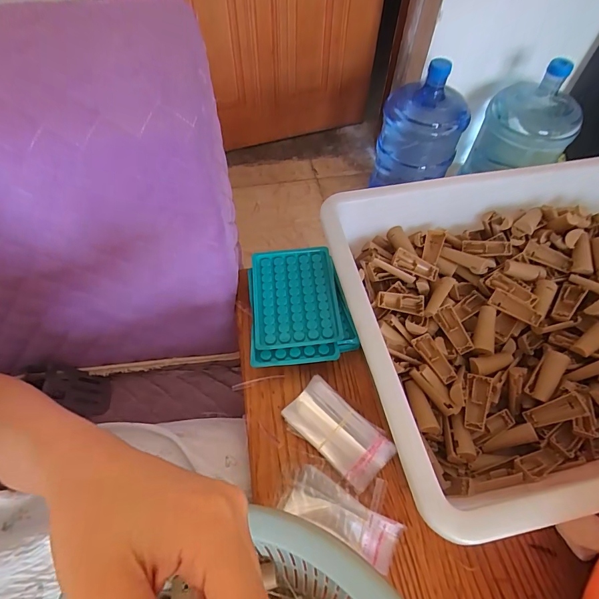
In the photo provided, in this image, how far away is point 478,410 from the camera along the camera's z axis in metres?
0.347

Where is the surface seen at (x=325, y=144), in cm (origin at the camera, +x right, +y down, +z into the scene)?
(9.3, -56.4, 138.6)

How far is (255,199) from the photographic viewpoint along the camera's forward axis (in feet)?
4.220

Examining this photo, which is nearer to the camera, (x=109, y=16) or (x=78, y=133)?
(x=78, y=133)

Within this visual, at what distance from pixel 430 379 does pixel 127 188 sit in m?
0.314

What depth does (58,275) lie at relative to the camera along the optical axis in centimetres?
38.7

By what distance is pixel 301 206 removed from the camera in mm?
1260

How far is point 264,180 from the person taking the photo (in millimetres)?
1330

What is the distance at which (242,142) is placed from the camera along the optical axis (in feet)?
4.706

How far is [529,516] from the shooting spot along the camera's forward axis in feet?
0.799

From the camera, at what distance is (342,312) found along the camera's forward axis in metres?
0.444

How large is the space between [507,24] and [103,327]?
3.637ft

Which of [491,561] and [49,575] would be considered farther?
[491,561]

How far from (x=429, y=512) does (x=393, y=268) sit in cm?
22.7

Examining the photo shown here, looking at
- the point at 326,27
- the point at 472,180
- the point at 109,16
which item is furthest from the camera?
the point at 326,27

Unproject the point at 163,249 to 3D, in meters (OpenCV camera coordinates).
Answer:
(-0.134, -0.050, 0.378)

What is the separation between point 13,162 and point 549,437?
20.39 inches

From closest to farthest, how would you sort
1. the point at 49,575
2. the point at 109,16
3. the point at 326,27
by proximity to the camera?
the point at 49,575
the point at 109,16
the point at 326,27

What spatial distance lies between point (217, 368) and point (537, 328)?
394mm

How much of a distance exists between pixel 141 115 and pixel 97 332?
0.268 m

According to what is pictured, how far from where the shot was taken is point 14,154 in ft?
0.994

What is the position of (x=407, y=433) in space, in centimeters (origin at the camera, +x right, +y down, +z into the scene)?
(7.6, 9.5, 27.0)

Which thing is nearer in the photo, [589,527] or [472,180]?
[589,527]
